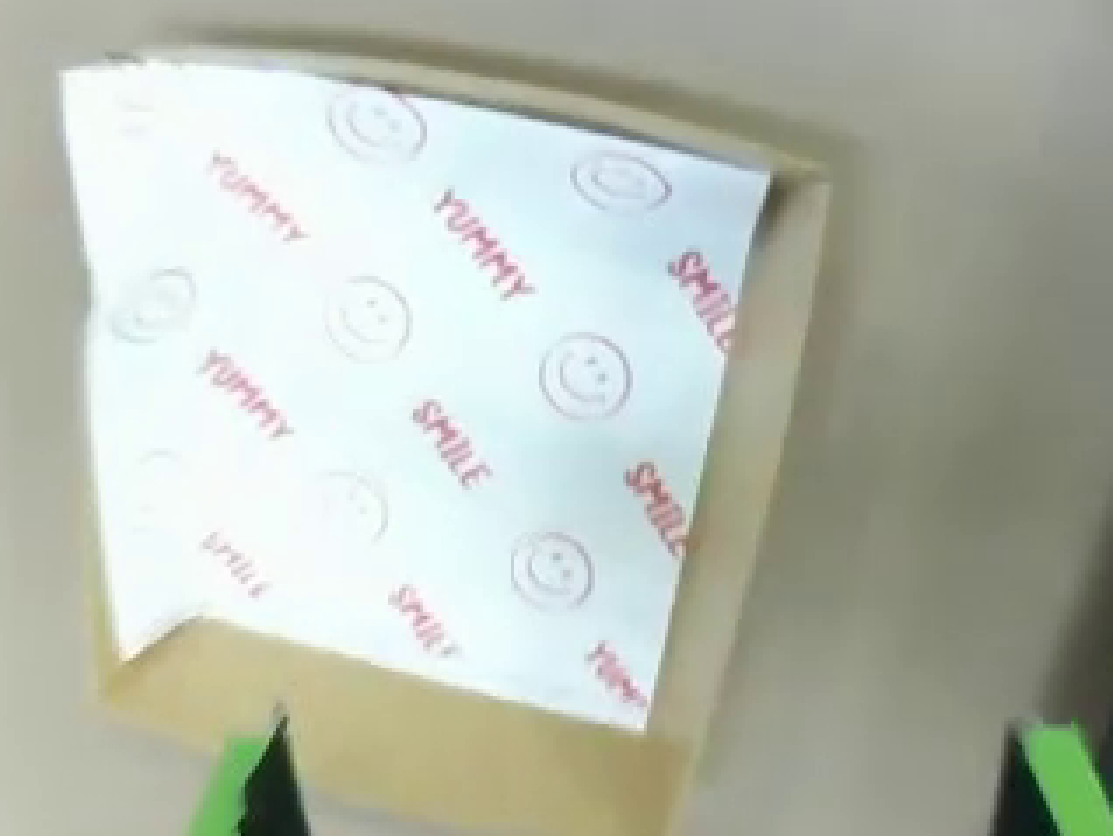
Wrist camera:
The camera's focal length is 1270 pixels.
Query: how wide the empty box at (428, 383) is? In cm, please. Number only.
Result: 13.7
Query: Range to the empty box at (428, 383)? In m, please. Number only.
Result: 0.251
